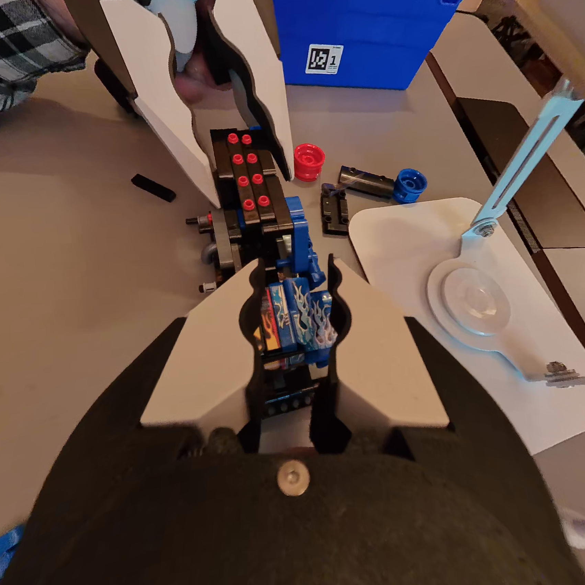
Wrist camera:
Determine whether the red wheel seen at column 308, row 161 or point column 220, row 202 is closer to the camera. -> Point column 220, row 202
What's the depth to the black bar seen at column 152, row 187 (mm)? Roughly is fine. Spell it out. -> Two hundred thirty-nine millimetres
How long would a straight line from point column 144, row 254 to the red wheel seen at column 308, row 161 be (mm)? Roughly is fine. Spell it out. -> One hundred seventy-four millimetres
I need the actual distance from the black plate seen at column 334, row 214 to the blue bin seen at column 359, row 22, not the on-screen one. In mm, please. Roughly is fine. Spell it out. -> Two hundred sixteen millimetres
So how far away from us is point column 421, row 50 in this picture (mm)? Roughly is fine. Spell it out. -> Three hundred twenty-six millimetres
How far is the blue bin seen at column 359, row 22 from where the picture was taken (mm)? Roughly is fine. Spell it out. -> Two hundred eighty-five millimetres
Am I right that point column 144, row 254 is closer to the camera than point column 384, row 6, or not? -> Yep
